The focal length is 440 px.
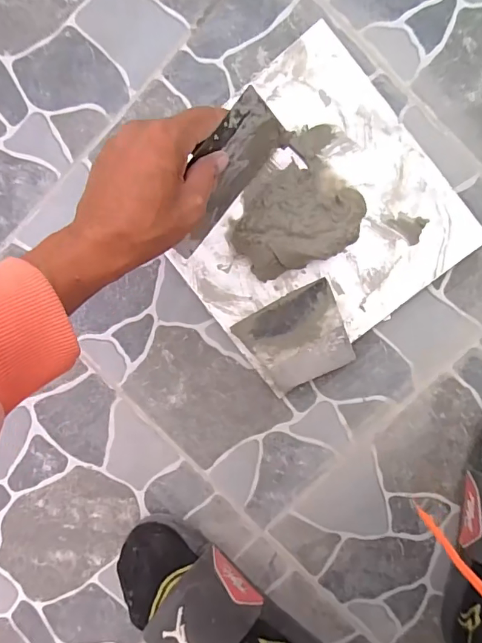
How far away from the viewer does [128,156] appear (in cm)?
27.6

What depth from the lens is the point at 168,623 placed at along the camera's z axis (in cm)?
42.1

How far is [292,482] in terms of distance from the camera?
0.46 metres

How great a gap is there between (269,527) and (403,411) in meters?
0.18

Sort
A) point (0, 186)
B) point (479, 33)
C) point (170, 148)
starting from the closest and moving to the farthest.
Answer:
1. point (170, 148)
2. point (479, 33)
3. point (0, 186)

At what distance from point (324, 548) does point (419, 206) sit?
1.174 ft

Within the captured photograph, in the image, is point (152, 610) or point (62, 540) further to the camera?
point (62, 540)

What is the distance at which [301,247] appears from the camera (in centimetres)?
40.3

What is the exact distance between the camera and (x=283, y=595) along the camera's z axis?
47.7 cm

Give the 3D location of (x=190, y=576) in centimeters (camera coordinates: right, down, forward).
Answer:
(-4.8, 24.3, 42.4)

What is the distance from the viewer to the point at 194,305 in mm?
443

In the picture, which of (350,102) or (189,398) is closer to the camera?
(350,102)

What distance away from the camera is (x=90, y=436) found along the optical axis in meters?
0.47

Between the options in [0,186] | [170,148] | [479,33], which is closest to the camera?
[170,148]

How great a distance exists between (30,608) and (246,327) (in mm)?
397

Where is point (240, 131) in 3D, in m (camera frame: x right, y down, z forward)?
(-0.001, -0.147, 0.344)

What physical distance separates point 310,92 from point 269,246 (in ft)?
0.48

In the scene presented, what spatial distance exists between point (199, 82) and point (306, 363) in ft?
0.93

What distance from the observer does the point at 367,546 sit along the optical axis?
46.2 cm

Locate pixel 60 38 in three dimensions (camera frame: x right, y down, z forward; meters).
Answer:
(-0.172, -0.270, 0.424)

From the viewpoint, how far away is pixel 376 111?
405 millimetres

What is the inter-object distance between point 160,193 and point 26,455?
344 millimetres
